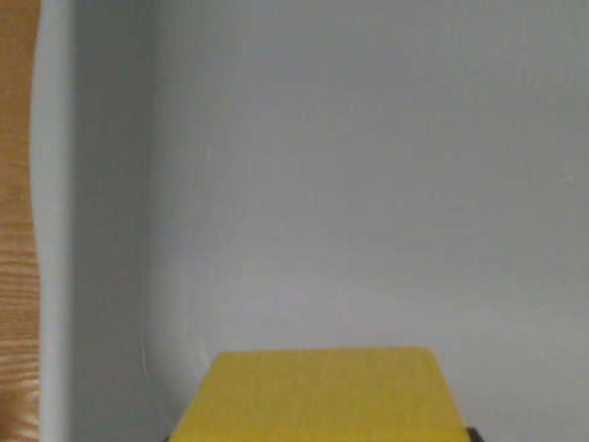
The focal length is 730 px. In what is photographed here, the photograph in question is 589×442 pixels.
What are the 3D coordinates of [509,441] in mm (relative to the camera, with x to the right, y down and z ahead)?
(144, 148, 489)

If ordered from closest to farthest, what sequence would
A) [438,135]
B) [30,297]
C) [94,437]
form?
[94,437], [438,135], [30,297]

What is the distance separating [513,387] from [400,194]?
0.15 metres

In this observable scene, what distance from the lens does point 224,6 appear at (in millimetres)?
465

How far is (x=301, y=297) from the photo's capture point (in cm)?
48.8

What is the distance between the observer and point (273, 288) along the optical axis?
1.603 feet

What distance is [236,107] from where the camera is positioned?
0.47 metres

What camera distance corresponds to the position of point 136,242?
0.47 meters

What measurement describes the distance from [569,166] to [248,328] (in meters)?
0.23

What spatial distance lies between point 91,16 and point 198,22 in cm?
8.9

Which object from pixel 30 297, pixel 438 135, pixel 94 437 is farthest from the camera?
pixel 30 297

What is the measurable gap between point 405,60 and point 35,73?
0.22m

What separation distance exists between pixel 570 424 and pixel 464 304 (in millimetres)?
107

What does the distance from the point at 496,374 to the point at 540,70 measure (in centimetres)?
20.0

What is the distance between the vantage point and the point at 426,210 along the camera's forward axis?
0.47 m

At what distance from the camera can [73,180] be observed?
388mm

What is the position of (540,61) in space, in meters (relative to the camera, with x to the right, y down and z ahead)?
(0.154, -0.100, 0.452)

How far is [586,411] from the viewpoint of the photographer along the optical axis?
1.579 ft

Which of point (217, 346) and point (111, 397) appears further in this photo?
point (217, 346)

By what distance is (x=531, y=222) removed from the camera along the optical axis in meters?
0.47

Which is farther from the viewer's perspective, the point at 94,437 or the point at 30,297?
the point at 30,297

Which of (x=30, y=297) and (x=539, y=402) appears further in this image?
(x=30, y=297)

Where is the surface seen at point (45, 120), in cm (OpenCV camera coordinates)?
(-12.5, -5.1, 37.5)
